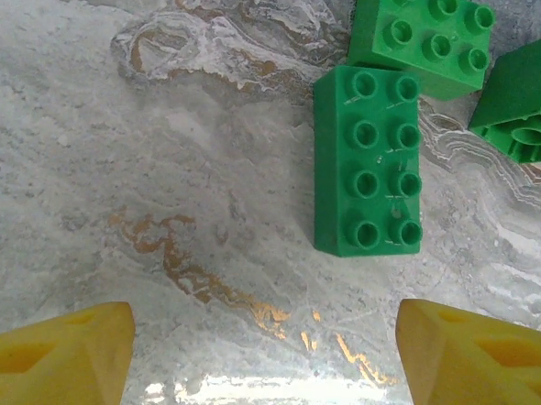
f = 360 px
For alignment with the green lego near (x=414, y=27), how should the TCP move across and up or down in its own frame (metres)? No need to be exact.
right: 0.05, then up: 0.07
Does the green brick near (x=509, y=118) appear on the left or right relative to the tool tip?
right
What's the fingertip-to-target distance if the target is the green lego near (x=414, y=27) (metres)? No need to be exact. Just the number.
0.11
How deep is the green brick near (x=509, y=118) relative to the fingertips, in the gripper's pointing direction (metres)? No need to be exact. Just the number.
0.07
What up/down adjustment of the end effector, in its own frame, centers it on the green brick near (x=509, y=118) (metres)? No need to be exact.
up: 0.04
